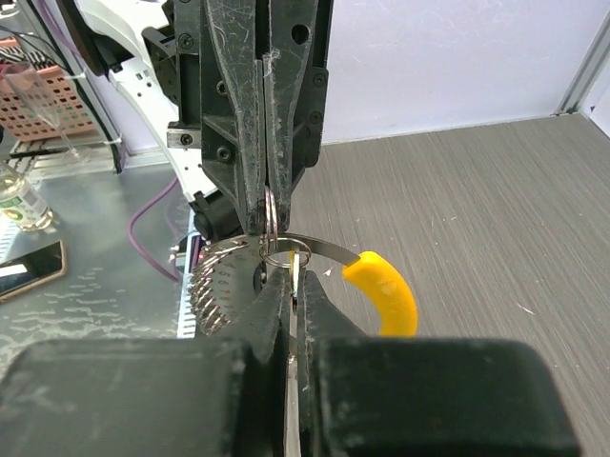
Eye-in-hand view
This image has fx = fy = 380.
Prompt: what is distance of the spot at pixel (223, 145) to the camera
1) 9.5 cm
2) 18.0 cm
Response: 2)

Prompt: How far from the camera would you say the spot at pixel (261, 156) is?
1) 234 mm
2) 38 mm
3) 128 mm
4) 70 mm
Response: 3)

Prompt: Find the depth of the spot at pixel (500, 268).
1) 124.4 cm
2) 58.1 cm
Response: 2)

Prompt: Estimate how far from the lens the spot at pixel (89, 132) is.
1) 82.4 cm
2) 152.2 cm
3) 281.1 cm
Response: 1)

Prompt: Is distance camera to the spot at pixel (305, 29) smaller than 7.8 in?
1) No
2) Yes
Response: 2)

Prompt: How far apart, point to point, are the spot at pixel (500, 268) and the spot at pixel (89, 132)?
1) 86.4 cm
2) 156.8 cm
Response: 1)

